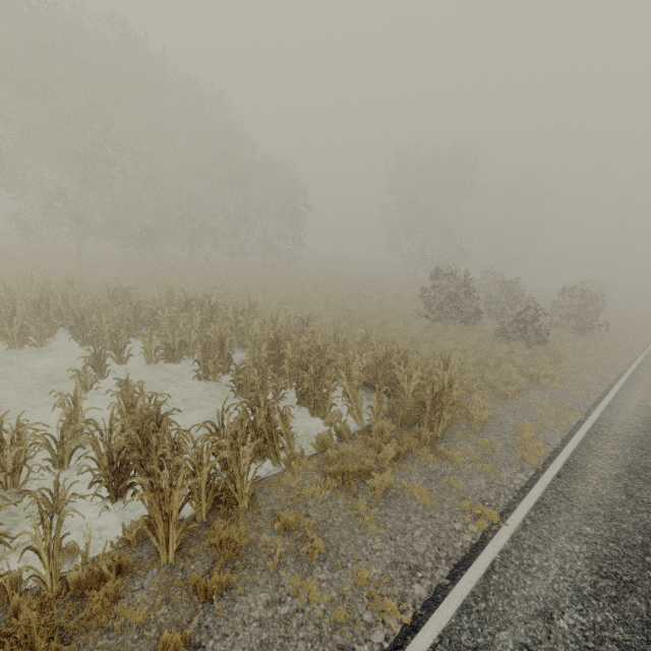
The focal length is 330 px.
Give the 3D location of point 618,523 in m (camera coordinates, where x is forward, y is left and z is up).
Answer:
(5.97, -5.38, -3.63)

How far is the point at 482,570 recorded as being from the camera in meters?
4.83

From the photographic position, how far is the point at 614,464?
25.7 feet

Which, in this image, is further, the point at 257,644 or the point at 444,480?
the point at 444,480

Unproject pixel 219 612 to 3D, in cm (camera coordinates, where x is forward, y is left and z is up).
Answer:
(398, 130, -351)

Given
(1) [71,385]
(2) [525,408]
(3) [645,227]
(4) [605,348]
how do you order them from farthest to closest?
1. (3) [645,227]
2. (4) [605,348]
3. (2) [525,408]
4. (1) [71,385]

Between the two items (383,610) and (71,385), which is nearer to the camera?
(383,610)

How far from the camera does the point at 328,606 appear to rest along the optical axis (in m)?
4.24

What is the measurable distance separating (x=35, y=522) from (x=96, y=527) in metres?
2.19

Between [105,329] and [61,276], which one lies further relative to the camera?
[61,276]

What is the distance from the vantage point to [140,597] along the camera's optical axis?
4082 mm

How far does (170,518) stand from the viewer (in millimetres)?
4363

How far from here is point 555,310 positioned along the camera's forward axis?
944 inches

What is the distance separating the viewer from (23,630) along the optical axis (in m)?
3.26

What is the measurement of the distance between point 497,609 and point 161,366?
11004mm

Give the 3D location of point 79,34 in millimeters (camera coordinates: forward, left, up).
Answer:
(21922, 16544, 19627)

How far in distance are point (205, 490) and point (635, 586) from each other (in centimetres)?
661

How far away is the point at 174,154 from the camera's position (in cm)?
3111

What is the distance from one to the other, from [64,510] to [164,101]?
101 feet

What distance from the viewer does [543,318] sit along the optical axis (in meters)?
26.3

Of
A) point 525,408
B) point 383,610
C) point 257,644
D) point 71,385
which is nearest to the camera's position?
point 257,644
